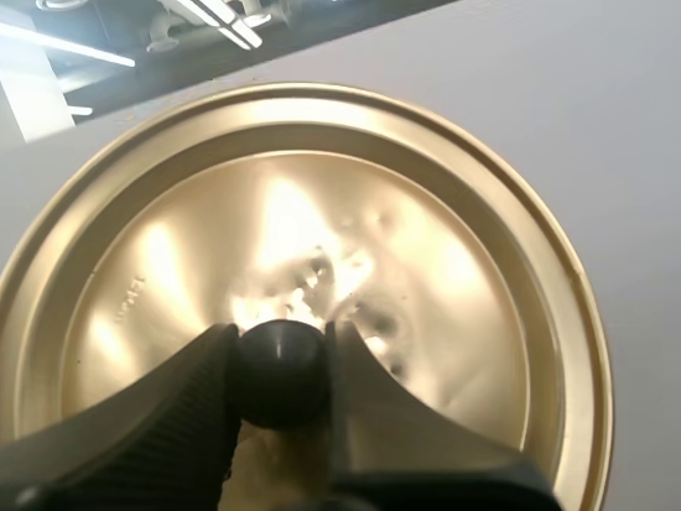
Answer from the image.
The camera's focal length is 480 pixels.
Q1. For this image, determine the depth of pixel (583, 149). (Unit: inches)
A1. 15 inches

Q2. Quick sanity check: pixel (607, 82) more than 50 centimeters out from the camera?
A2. No

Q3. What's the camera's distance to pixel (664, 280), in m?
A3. 0.40 meters

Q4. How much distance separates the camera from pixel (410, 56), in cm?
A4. 39 centimeters

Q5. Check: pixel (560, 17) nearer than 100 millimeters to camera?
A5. No

